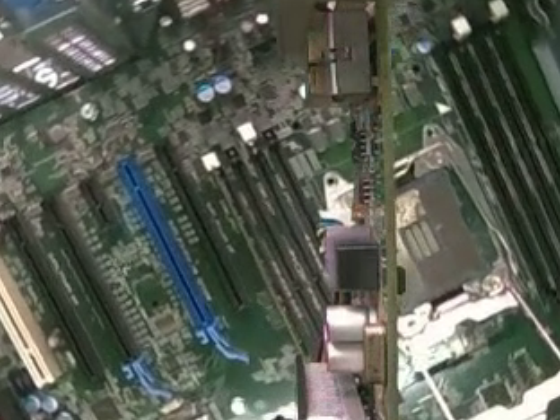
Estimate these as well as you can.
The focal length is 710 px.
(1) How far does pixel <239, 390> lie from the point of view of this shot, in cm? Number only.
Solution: 35.8
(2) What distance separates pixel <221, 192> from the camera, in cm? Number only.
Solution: 35.3
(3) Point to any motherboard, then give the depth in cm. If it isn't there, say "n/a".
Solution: <92, 322>, 35.6 centimetres
